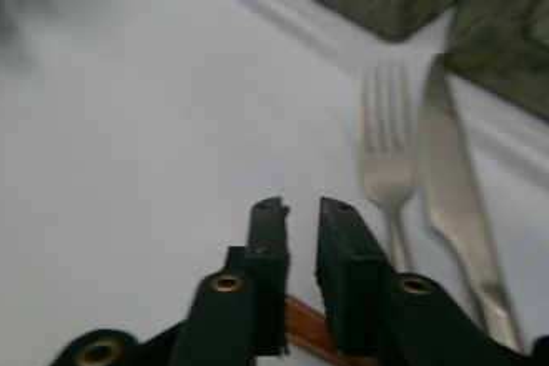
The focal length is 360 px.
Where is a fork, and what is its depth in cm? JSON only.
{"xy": [385, 140], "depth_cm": 16.7}
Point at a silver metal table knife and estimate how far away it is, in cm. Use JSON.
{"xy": [450, 190], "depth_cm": 14.8}
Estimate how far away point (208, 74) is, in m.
0.21
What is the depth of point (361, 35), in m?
0.21
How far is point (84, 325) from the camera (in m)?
0.15
